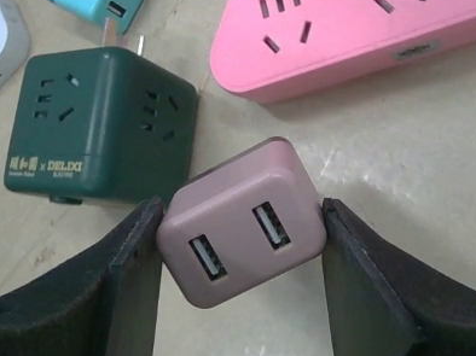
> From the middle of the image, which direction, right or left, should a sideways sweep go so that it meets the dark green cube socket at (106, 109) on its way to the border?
Left.
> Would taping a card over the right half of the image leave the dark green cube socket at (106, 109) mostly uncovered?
Yes.
